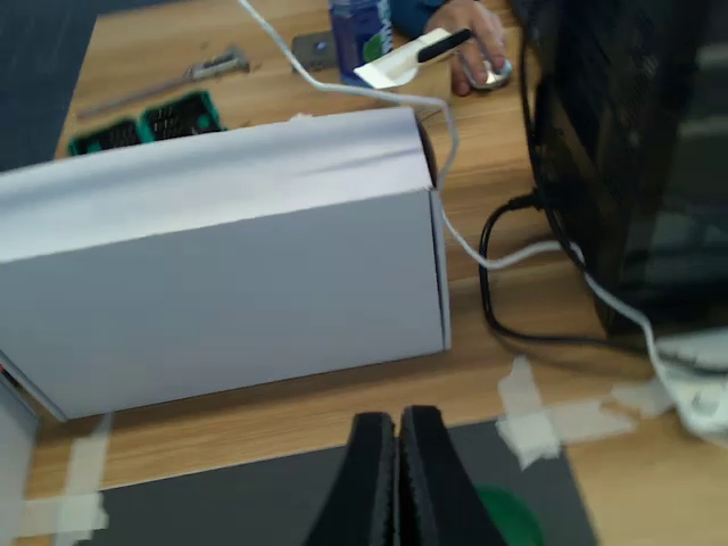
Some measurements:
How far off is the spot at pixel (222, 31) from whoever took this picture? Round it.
Around 1.05 m.
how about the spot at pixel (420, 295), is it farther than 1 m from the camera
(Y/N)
N.
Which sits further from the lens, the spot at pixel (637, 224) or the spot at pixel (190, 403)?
The spot at pixel (190, 403).
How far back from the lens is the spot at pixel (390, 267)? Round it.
Around 0.51 m.
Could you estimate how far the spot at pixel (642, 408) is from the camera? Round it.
Around 0.53 m.
